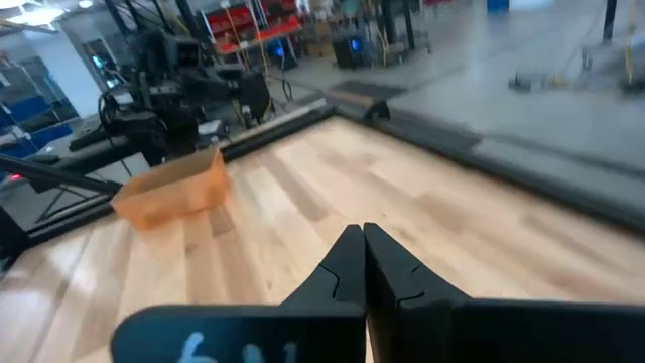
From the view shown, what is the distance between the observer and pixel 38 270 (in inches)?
22.03

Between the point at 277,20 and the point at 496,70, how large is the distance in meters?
3.190

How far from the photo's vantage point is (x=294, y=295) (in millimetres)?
64

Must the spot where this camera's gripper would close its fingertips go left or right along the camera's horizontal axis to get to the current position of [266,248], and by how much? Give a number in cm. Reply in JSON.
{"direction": "left", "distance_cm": 8.7}

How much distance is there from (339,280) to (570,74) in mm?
3948

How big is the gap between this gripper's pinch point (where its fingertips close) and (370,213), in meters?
0.331

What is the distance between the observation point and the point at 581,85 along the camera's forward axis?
111.21 inches

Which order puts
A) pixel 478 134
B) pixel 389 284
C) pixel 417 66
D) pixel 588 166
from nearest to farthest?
pixel 389 284 → pixel 588 166 → pixel 478 134 → pixel 417 66

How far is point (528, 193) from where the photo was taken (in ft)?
1.247

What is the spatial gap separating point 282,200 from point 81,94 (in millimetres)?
5464

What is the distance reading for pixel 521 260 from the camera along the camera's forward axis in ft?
0.997

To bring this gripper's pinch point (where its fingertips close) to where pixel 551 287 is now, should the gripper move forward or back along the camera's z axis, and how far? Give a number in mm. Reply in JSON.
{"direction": "forward", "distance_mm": 164}

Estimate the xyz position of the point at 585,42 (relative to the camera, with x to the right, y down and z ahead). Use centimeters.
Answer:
(294.3, -161.3, 365.2)

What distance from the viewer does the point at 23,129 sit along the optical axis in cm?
454.6

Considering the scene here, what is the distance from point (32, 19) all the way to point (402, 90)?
4779 mm

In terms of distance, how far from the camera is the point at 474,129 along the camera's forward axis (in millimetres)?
2695

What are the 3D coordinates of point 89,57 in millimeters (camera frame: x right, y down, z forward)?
(-3241, -1756, 4445)

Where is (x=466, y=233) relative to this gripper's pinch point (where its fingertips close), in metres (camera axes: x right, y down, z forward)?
(0.143, 0.034, 0.245)

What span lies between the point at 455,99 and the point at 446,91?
31.1 centimetres

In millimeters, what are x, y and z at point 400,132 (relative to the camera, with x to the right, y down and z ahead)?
(139, -97, 598)

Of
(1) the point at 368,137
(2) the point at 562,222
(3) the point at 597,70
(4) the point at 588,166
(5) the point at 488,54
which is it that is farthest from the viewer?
(5) the point at 488,54

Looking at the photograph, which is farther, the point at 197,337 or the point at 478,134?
the point at 478,134

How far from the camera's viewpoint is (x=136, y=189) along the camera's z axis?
63.5 centimetres

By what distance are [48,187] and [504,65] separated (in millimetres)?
4362

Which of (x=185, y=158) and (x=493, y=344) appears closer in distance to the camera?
(x=493, y=344)

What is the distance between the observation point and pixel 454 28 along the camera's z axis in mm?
5793

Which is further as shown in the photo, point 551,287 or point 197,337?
point 551,287
